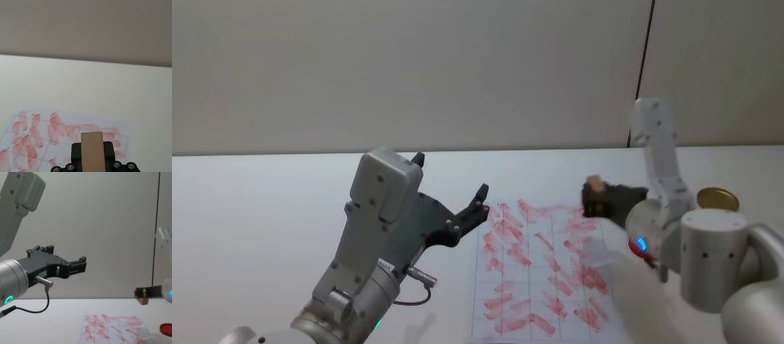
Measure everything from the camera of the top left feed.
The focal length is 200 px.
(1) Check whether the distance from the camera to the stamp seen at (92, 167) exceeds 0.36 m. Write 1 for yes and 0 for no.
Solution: 0
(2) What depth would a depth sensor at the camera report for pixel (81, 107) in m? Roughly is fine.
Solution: 0.36 m
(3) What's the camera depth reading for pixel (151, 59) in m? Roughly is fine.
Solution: 0.42 m
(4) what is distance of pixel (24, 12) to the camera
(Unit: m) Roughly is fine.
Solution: 0.39 m
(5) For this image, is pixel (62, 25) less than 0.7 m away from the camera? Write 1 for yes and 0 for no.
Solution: 1
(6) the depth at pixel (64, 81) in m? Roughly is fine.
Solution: 0.40 m
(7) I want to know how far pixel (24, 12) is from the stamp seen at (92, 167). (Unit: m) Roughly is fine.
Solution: 0.34 m
